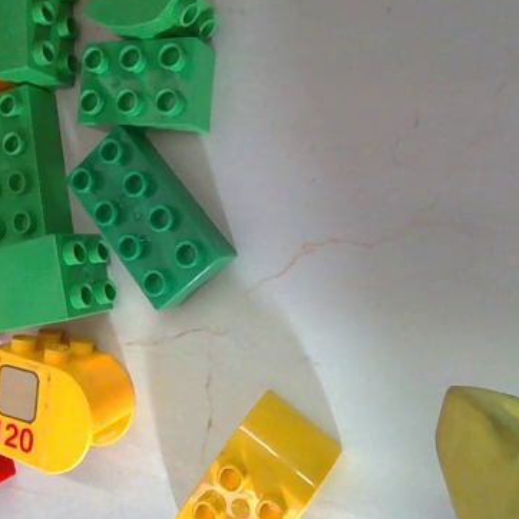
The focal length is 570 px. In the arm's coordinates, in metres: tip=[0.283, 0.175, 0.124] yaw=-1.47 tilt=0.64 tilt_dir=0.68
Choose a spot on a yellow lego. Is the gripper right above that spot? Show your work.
Yellow lego: pixel (275, 462)
Spot straight below the gripper: (322, 326)
Error right in the image ≈ -0.012 m
Error up in the image ≈ -0.043 m
Image right, in the arm's axes = (cos(yaw), sin(yaw)) = (cos(-1.47), sin(-1.47)) = (0.101, -0.995)
Image up, in the arm's axes = (-sin(yaw), cos(yaw)) = (0.995, 0.101)
Move = error right · image right + error up · image up = -0.012 · (0.101, -0.995) + (-0.043) · (0.995, 0.101) = (-0.044, 0.008) m
New position = tip + move = (0.283, 0.175) + (-0.044, 0.008) = (0.239, 0.183) m
Length of the move = √((-0.044)² + 0.008²) = 0.045 m
Lined up (within 0.02 m)? 0.045 ≥ 0.02, so no
